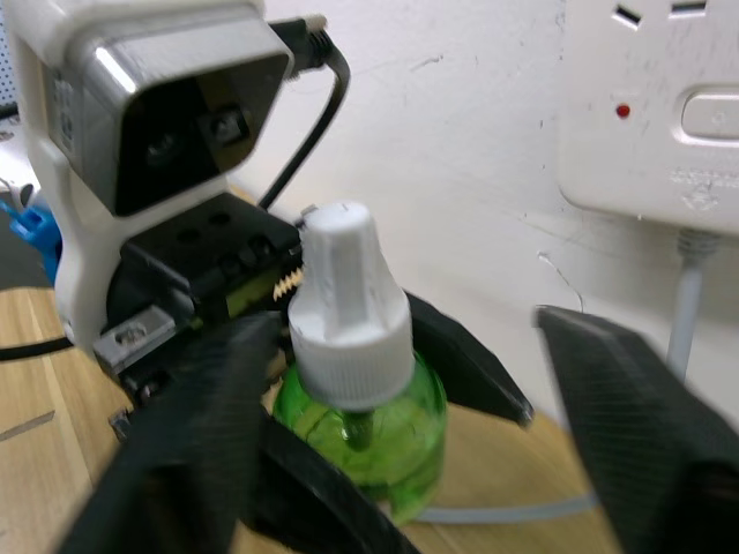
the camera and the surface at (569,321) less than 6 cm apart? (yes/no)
no
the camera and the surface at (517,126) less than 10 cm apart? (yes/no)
no
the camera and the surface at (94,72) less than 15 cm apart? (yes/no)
yes
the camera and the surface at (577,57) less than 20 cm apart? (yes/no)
yes
